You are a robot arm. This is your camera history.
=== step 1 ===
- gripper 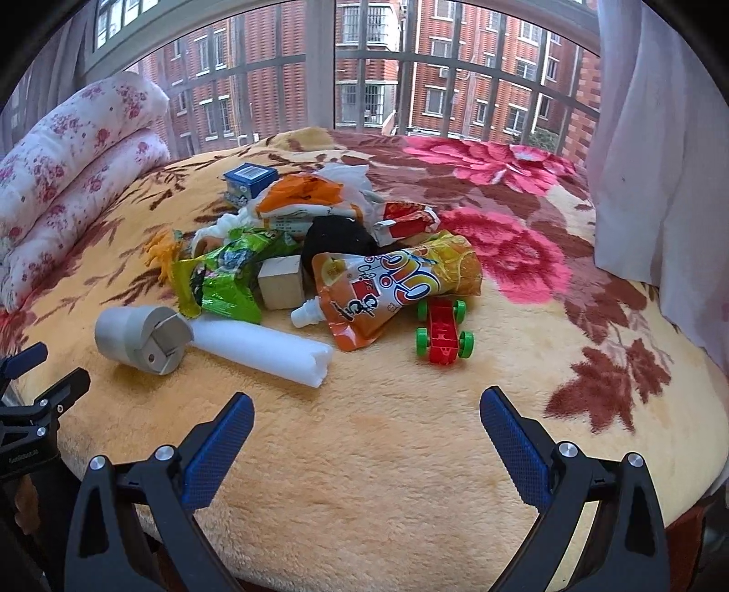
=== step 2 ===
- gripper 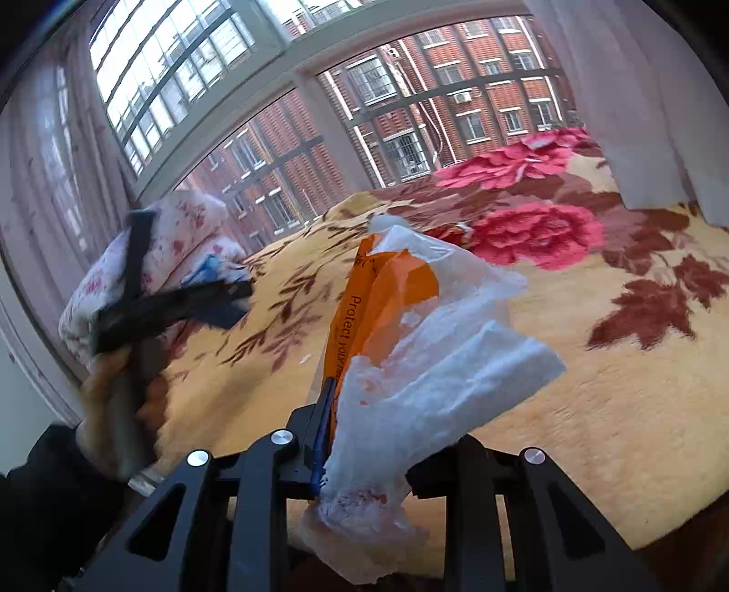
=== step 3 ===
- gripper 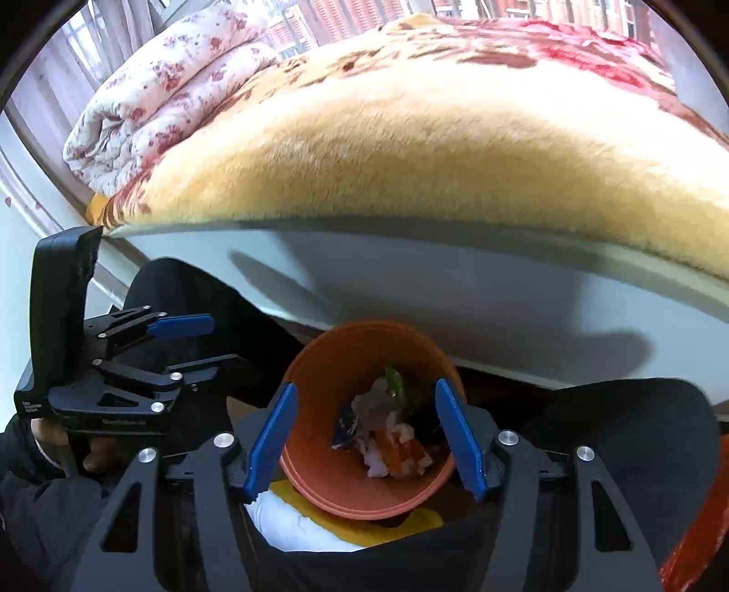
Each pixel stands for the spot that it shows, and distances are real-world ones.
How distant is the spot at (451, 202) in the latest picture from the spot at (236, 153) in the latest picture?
around 16.8 cm
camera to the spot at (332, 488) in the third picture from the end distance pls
around 12.7 cm
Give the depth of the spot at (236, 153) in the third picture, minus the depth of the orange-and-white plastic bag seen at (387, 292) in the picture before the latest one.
8.8 cm
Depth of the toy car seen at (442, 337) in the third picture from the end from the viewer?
around 19.6 cm
